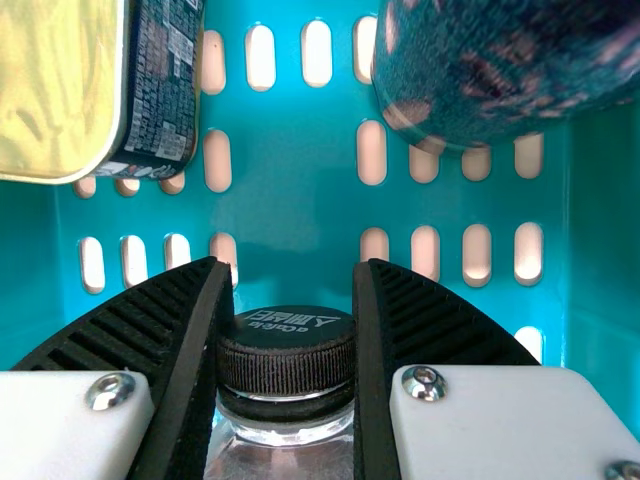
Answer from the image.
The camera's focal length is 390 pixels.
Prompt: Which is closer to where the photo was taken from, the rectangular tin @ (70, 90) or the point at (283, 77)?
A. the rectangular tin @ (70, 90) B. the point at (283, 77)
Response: A

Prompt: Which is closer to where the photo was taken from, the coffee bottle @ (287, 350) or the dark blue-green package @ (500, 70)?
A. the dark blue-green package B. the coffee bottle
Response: A

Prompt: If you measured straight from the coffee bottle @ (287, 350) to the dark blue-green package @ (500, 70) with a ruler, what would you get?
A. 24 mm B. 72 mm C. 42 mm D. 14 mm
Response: B

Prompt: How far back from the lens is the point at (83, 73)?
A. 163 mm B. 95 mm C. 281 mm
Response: B

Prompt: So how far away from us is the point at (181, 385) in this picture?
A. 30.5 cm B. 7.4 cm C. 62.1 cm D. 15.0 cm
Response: B

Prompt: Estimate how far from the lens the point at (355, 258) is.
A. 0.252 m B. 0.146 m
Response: B

